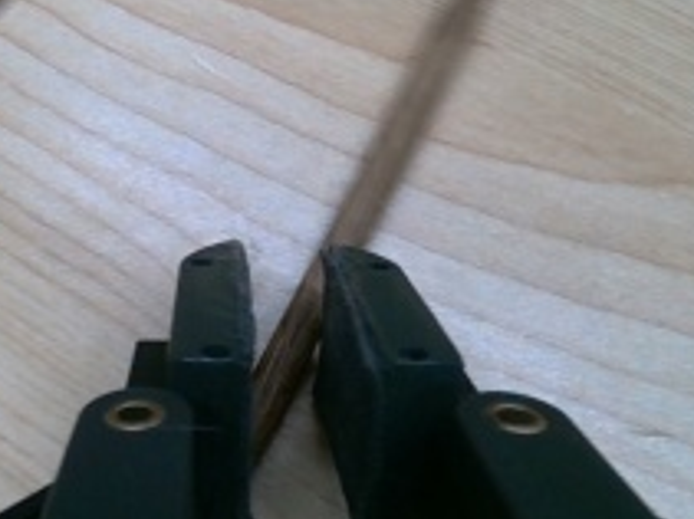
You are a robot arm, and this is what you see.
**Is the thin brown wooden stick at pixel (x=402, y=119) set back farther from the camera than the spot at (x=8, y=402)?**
yep

